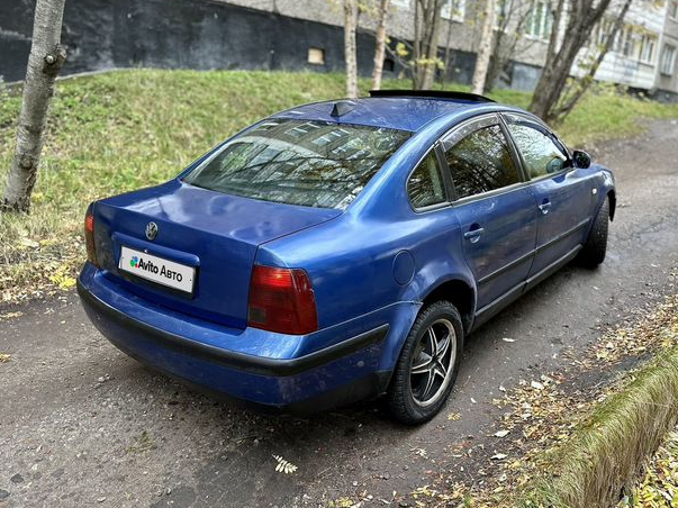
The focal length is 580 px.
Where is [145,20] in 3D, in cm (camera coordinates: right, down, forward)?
(-341, -413, 1047)

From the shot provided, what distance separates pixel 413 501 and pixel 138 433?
140cm

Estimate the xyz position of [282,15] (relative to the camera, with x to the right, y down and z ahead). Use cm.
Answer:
(-120, -514, 1260)

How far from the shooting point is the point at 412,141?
3.04 m

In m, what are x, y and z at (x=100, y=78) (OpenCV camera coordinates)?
(-3.76, -2.78, 9.38)

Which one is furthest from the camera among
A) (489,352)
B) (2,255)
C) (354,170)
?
(2,255)

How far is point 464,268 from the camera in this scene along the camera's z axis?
10.1 feet

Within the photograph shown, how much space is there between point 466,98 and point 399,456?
7.75ft

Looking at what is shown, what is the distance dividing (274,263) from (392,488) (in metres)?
1.14

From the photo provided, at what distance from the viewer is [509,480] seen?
8.17 ft

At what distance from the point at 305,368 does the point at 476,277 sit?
1.28 m

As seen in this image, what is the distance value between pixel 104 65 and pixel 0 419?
8338mm

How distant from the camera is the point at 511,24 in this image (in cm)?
1828

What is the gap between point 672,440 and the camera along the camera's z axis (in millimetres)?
2831

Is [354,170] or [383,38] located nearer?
[354,170]

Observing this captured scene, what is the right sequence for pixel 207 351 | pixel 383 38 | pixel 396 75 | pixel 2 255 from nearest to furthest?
pixel 207 351
pixel 2 255
pixel 383 38
pixel 396 75

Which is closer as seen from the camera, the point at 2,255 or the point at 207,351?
the point at 207,351

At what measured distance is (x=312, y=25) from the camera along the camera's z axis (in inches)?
517

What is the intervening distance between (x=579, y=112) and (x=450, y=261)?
45.6 ft

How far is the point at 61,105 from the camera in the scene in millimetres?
8255

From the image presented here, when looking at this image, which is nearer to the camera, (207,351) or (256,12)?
(207,351)

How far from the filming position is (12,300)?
433cm

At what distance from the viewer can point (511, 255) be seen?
3543mm
